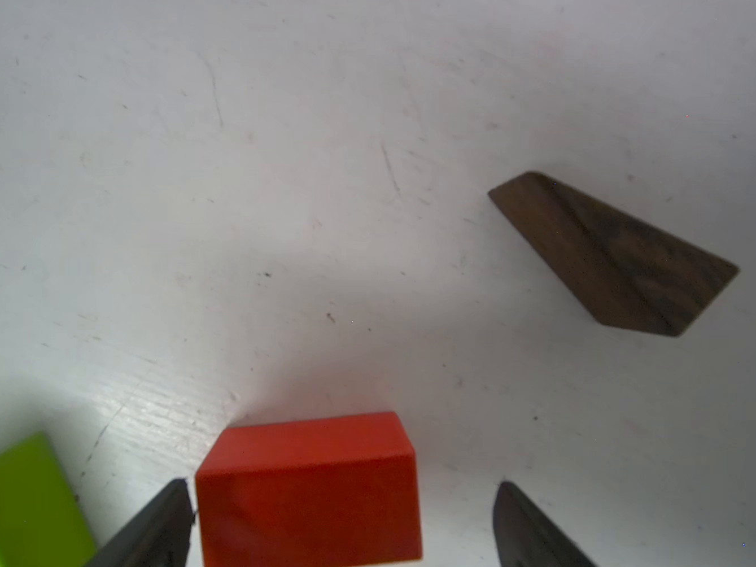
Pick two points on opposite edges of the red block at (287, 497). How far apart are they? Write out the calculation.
Physical size ≈ 5.6 cm
Edges: (199, 507), (416, 484)
Apparent size = √((416 - 199)² + (507 - 484)²) = 218 px
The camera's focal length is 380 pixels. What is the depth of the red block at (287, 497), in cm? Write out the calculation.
Distance from the camera = focal length × physical size / apparent size = 380 × 5.6 / 218 = 9.8 cm
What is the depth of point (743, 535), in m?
0.139
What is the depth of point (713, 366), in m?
0.137
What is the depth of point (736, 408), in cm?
13.7
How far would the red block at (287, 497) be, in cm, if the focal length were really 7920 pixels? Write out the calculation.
Distance from the camera = focal length × physical size / apparent size = 7920 × 5.6 / 218 = 203.4 cm
